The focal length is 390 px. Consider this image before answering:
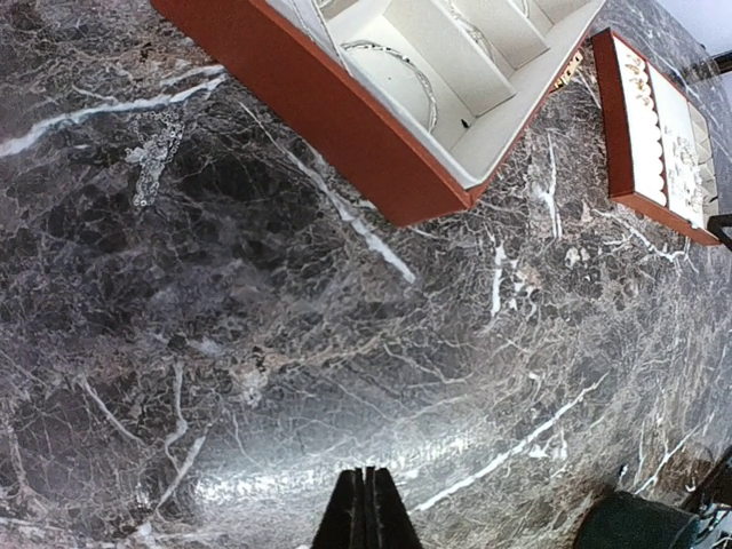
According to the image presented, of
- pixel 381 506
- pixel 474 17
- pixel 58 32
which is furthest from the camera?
pixel 474 17

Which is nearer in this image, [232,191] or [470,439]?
[232,191]

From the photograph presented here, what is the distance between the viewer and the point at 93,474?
132 millimetres

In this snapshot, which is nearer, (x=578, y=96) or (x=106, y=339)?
(x=106, y=339)

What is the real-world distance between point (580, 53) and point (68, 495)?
1.459 feet

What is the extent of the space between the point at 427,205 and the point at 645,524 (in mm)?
294

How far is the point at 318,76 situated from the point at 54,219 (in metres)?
0.12

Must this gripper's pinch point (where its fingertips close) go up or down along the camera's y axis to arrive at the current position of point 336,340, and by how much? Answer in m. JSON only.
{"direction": "up", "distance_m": 0.025}

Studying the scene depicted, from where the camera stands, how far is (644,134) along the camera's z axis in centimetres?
24.6

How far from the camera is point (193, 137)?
6.04 inches

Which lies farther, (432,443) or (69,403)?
(432,443)

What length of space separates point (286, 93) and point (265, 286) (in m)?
0.08

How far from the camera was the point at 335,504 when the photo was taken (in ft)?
0.24

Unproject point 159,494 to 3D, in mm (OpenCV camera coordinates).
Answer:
(-89, 99, 143)

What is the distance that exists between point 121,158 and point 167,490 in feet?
0.48

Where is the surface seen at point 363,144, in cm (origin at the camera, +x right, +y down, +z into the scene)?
(0.3, -4.9, 14.2)

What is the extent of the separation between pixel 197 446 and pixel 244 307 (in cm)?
6.6

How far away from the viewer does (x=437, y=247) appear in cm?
19.4

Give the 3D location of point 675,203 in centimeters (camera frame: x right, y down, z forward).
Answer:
(27.5, -6.3, 25.7)

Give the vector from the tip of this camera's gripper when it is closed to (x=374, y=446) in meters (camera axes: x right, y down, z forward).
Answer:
(0.006, 0.029, 0.087)

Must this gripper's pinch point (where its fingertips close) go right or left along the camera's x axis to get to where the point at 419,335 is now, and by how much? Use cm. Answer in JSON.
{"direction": "right", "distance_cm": 2.8}

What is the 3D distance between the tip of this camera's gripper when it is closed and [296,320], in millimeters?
88

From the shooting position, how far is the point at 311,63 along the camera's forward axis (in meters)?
0.12

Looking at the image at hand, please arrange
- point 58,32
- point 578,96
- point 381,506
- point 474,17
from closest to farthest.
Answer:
point 381,506
point 58,32
point 474,17
point 578,96

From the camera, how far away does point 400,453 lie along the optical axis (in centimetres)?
18.5

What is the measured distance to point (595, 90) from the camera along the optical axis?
0.838ft

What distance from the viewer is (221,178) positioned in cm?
15.8
